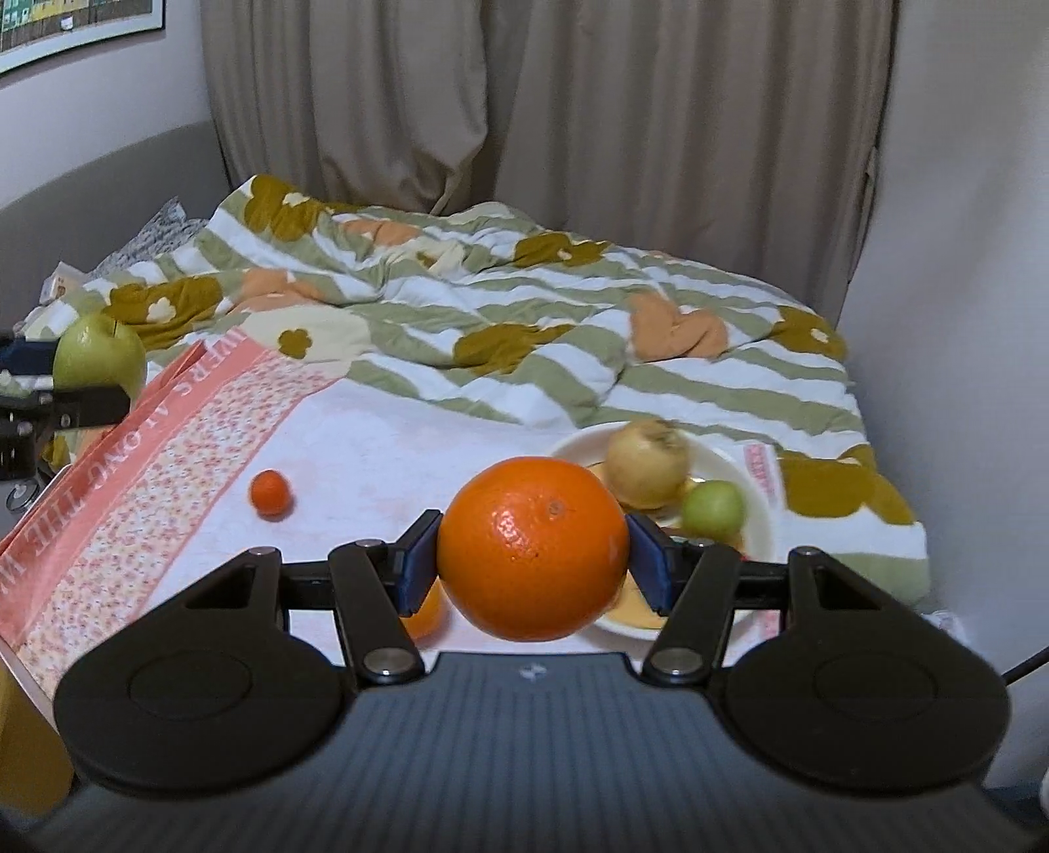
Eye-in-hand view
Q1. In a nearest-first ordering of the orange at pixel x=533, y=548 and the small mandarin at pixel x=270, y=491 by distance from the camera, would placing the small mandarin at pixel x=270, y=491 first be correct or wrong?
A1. Wrong

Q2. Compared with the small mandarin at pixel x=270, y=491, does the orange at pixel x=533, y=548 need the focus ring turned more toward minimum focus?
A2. Yes

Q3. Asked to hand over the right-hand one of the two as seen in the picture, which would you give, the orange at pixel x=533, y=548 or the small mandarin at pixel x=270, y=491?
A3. The orange

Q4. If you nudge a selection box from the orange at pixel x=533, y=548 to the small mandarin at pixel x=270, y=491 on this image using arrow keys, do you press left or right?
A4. Left

